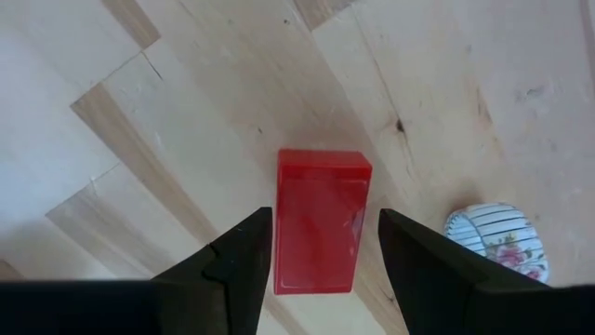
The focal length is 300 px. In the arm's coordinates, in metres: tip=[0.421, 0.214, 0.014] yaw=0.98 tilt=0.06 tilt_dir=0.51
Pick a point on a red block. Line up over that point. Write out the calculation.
Red block: at (320, 221)
Spot straight below the gripper: (325, 212)
Error right in the image ≈ -0.002 m
Error up in the image ≈ -0.004 m
Image right, in the arm's axes = (cos(yaw), sin(yaw)) = (cos(0.98), sin(0.98)) = (0.557, 0.830)
Image up, in the arm's axes = (-sin(yaw), cos(yaw)) = (-0.830, 0.557)
Move = error right × image right + error up × image up = -0.002 × (0.557, 0.830) + (-0.004) × (-0.830, 0.557) = (0.002, -0.004) m
New position = tip + move = (0.421, 0.214) + (0.002, -0.004) = (0.423, 0.210) m
Distance to move = √(0.002² + (-0.004)²) = 0.004 m
Already lined up (within 0.02 m)? 0.004 < 0.02, so yes
